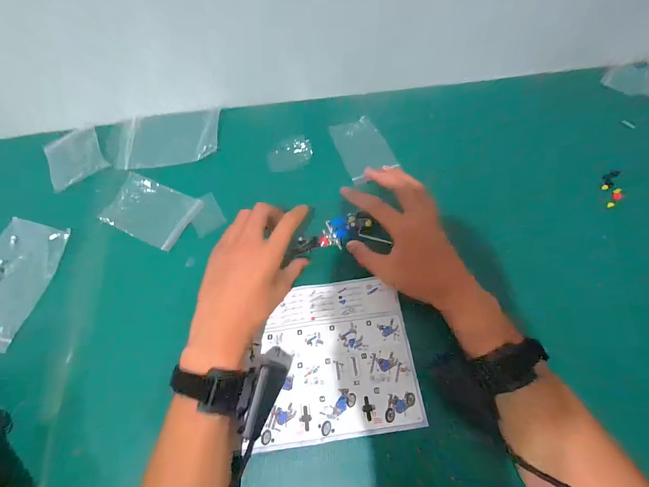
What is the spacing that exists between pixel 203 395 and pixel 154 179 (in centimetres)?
35.1

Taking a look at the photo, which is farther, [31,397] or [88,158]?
[88,158]

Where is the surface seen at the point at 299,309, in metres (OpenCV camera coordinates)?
(-0.031, 0.083, 0.356)

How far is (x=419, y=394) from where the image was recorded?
316 millimetres

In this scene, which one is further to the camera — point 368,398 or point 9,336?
point 9,336

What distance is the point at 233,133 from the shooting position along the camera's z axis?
47.1 centimetres

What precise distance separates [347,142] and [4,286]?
535 mm

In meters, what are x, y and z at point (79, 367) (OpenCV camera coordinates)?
(-0.303, 0.153, 0.349)

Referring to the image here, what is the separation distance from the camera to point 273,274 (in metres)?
0.300

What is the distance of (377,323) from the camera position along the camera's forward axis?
0.349 metres

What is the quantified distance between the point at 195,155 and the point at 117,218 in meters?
0.153

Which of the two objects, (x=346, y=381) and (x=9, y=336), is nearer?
(x=346, y=381)

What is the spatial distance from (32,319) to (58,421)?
0.137 metres

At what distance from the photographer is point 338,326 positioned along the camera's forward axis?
1.137ft

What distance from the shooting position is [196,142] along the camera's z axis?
47.6 centimetres

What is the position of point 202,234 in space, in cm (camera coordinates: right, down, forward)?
(-17.5, -1.3, 40.5)

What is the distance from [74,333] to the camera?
1.195ft

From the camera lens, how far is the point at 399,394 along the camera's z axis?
31.7 centimetres

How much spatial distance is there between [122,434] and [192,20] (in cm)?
84.0

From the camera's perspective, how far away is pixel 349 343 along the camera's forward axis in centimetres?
33.9

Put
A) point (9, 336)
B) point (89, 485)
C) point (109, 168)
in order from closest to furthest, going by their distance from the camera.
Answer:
point (89, 485)
point (9, 336)
point (109, 168)

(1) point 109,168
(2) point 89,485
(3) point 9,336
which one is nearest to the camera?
(2) point 89,485

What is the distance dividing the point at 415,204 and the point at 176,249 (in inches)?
13.01
